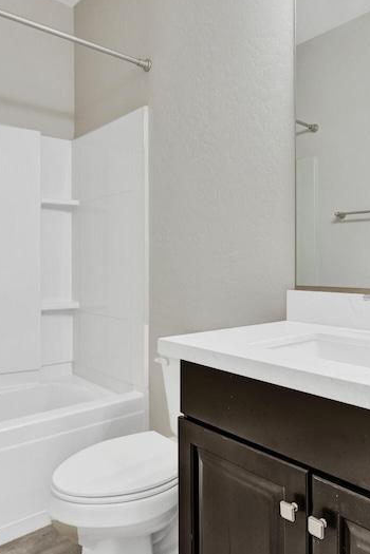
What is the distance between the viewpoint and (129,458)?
1581mm

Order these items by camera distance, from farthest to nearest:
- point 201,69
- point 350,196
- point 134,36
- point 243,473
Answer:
1. point 134,36
2. point 201,69
3. point 350,196
4. point 243,473

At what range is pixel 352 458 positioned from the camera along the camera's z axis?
0.79 meters

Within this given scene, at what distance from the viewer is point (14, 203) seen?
242 centimetres

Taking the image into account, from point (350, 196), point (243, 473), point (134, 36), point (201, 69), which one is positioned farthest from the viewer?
point (134, 36)

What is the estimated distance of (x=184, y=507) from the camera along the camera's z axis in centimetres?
115

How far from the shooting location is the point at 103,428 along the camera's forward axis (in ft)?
6.75

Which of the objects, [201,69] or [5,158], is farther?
[5,158]

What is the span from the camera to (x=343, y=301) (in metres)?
1.38

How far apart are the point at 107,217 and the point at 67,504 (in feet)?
4.81

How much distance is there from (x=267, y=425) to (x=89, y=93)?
7.37 feet

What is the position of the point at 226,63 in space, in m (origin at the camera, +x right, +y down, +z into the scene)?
(0.16, -0.81, 1.73)

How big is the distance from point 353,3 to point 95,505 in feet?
5.33

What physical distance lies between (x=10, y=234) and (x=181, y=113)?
3.69 ft

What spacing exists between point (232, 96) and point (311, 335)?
96 centimetres

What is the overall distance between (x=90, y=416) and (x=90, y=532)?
0.71 m

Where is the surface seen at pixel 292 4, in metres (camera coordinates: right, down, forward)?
(0.35, -0.89, 1.49)

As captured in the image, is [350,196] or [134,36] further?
[134,36]

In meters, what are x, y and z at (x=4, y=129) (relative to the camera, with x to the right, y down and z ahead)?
(-0.95, -0.78, 2.37)

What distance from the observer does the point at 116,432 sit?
2.11 metres

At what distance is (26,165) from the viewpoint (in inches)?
96.5

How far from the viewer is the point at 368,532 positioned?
78cm

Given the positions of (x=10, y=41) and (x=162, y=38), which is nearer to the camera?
(x=162, y=38)
